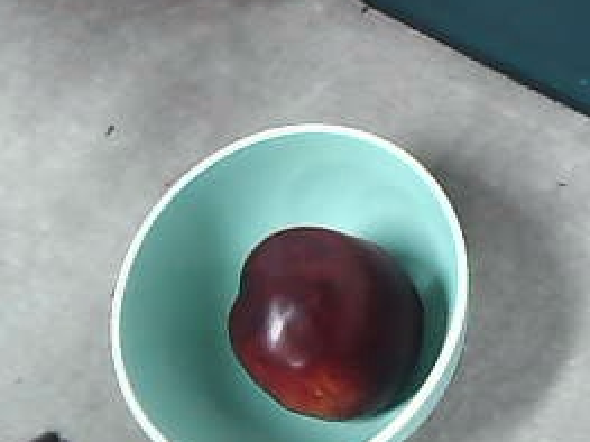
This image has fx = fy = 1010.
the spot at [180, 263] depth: 36.4 cm
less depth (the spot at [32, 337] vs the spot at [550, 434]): the spot at [550, 434]
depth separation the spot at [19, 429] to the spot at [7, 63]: 8.4 cm
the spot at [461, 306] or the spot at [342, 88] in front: the spot at [461, 306]
